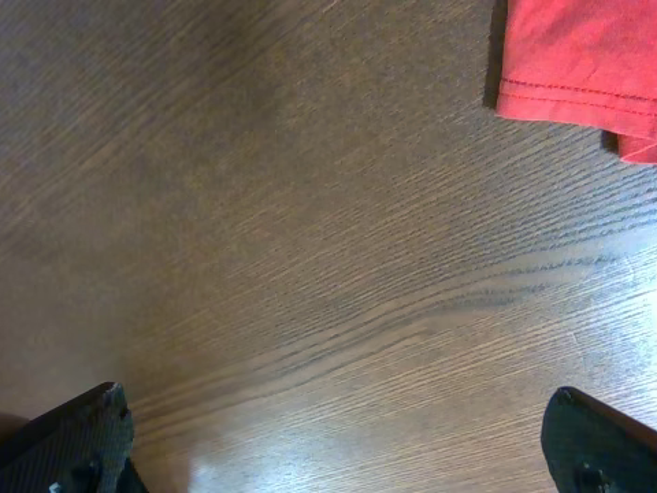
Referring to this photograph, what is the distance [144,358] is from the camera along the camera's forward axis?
0.306 meters

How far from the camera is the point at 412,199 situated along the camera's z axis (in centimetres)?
22.5

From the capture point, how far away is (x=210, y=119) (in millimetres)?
238

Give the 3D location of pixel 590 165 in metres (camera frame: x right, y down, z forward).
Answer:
(0.120, -0.037, 0.199)

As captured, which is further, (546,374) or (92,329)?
(92,329)

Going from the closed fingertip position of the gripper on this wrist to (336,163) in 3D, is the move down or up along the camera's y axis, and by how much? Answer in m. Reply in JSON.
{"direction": "up", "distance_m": 0.077}

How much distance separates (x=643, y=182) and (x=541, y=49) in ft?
0.252

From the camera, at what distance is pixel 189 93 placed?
0.774 ft

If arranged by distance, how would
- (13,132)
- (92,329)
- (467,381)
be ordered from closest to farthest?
1. (467,381)
2. (13,132)
3. (92,329)

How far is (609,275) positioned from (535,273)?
34mm

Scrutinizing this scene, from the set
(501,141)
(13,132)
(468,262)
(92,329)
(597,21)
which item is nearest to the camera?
(597,21)

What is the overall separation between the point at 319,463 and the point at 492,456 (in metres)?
0.112

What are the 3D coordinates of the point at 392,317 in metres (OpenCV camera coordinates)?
(0.036, 0.040, 0.249)

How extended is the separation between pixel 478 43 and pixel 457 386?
181mm

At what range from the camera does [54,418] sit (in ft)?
0.243

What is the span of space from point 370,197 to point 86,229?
0.183 meters

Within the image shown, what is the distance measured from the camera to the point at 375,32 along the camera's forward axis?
0.204 m

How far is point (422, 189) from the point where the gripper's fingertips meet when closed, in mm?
149

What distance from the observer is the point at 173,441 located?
1.073ft

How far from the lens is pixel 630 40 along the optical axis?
0.172m

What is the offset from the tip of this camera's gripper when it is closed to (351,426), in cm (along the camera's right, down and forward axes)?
(1.3, 8.0, 18.7)

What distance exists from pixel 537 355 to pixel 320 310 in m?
0.121

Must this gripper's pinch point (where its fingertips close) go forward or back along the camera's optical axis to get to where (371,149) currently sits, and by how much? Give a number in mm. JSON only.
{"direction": "forward", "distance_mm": 127}

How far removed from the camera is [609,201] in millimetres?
202

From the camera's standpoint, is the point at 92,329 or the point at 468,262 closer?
the point at 468,262

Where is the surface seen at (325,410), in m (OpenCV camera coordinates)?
(-0.002, 0.104, 0.283)
